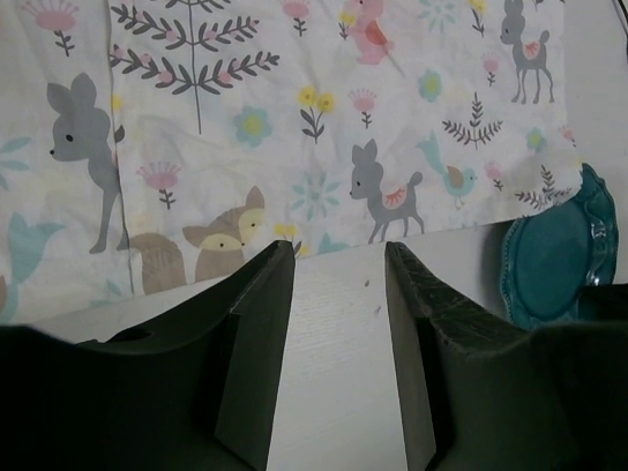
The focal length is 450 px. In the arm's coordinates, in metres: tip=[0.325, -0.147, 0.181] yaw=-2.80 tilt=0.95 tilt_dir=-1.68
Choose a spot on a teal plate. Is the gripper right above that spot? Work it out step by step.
Teal plate: at (560, 251)
Going straight down, the gripper lands at: (209, 211)
Error right in the picture ≈ 0.378 m
Error up in the picture ≈ -0.063 m
Picture right, in the arm's axes = (cos(yaw), sin(yaw)) = (cos(-2.80), sin(-2.80)) = (-0.942, -0.335)
Picture up, in the arm's axes = (-sin(yaw), cos(yaw)) = (0.335, -0.942)
Move = error right × picture right + error up × picture up = 0.378 × (-0.942, -0.335) + (-0.063) × (0.335, -0.942) = (-0.377, -0.067) m
Goal = tip + move = (0.325, -0.147) + (-0.377, -0.067) = (-0.052, -0.214) m
Distance to move = √((-0.377)² + (-0.067)²) = 0.383 m
Lined up (within 0.02 m)? 0.383 ≥ 0.02, so no
